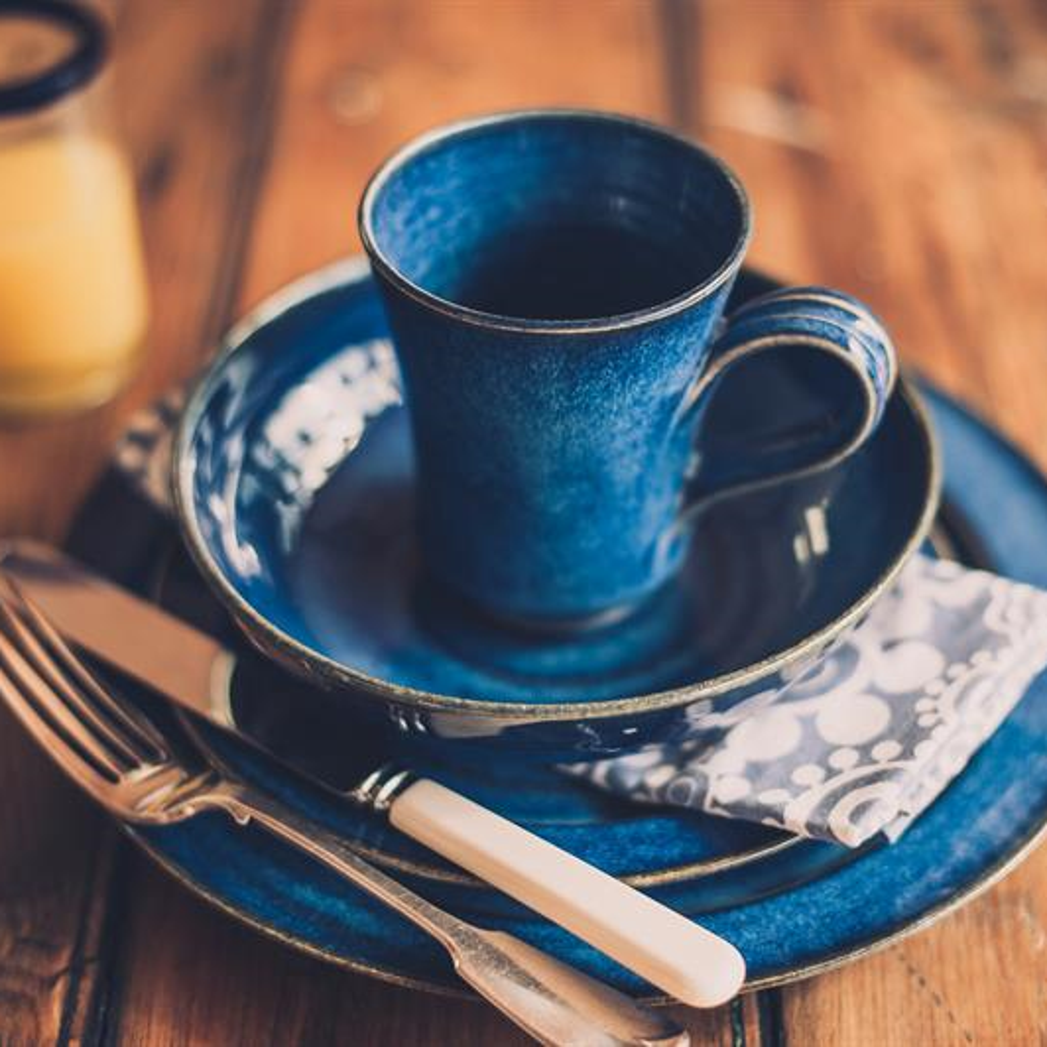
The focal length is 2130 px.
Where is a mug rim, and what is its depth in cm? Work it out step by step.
Pixel: (546, 323)
Edges: (357, 213), (750, 237)
Apparent size = sqrt((750 - 357)^2 + (237 - 213)^2) = 394 px
Physical size ≈ 8.1 cm
Depth = focal length * physical size / apparent size = 2130 * 8.1 / 394 = 43.8 cm
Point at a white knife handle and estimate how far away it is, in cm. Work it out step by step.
Pixel: (575, 894)
Edges: (398, 796), (737, 988)
Apparent size = sqrt((737 - 398)^2 + (988 - 796)^2) = 390 px
Physical size ≈ 7.6 cm
Depth = focal length * physical size / apparent size = 2130 * 7.6 / 390 = 41.5 cm
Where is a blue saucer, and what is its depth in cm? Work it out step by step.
Pixel: (435, 658)
Edges: (176, 487), (866, 605)
Apparent size = sqrt((866 - 176)^2 + (605 - 487)^2) = 700 px
Physical size ≈ 16.1 cm
Depth = focal length * physical size / apparent size = 2130 * 16.1 / 700 = 49.0 cm
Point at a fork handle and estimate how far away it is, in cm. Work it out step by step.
Pixel: (471, 945)
Edges: (215, 788), (687, 1044)
Apparent size = sqrt((687 - 215)^2 + (1044 - 788)^2) = 537 px
Physical size ≈ 10.3 cm
Depth = focal length * physical size / apparent size = 2130 * 10.3 / 537 = 40.9 cm
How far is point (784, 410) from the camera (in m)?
0.510
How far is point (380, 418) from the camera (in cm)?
54.1
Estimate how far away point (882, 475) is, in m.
0.484
